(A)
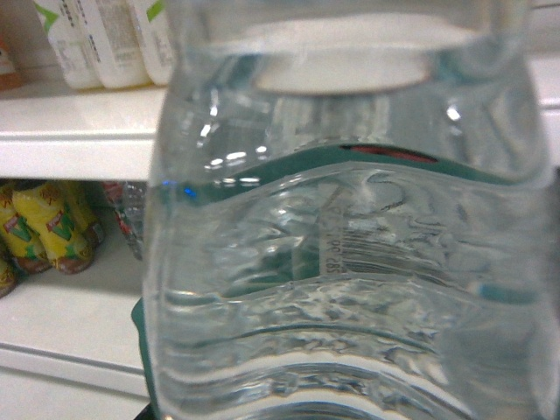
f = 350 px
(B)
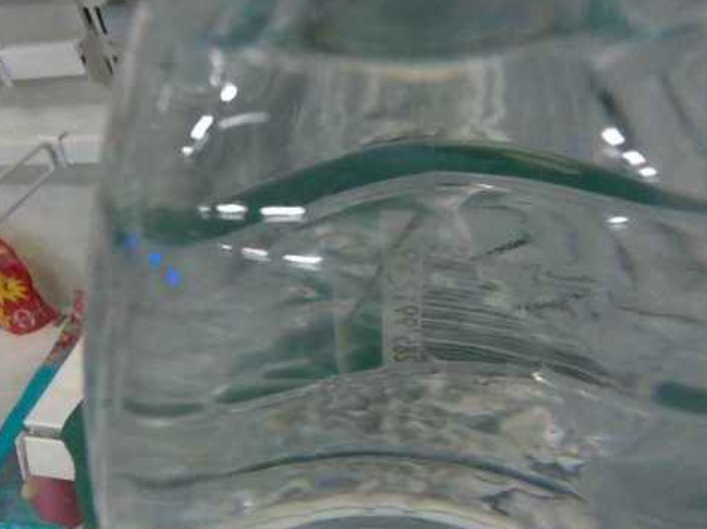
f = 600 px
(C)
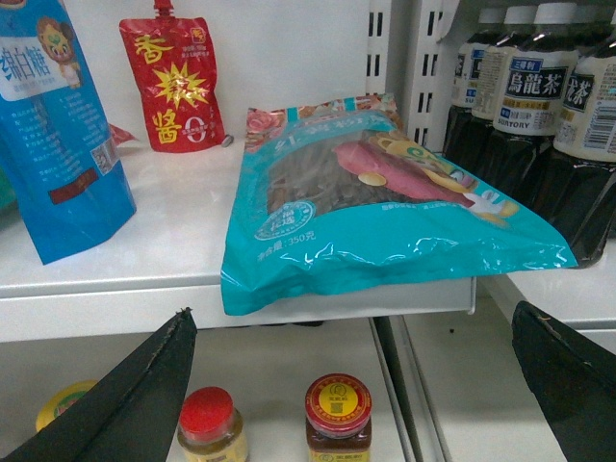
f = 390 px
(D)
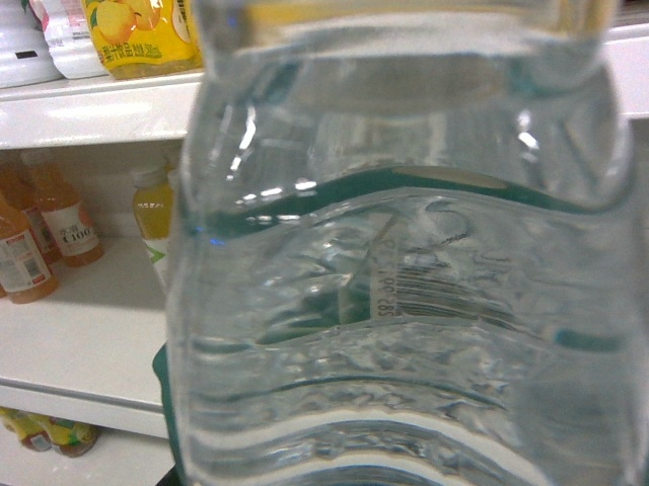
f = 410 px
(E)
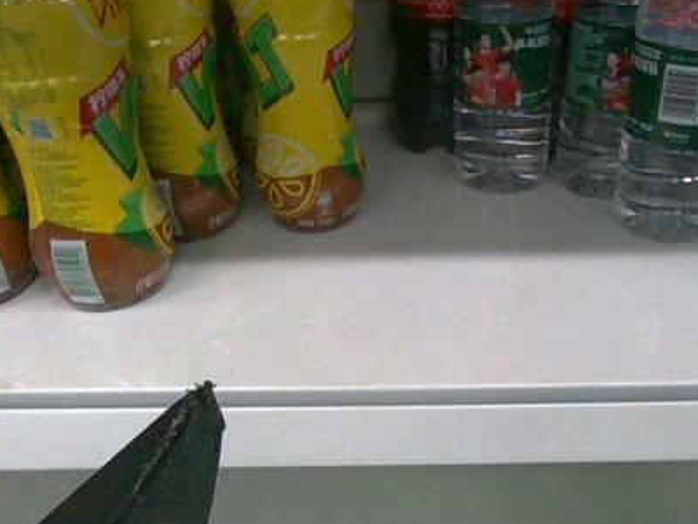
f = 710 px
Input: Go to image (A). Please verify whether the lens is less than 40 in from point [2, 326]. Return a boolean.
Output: True
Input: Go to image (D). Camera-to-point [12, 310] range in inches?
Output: 23.0
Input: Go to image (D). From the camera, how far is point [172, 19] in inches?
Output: 9.5
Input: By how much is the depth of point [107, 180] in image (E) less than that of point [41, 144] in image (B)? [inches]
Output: 10.7
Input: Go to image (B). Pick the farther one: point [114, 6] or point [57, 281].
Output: point [57, 281]
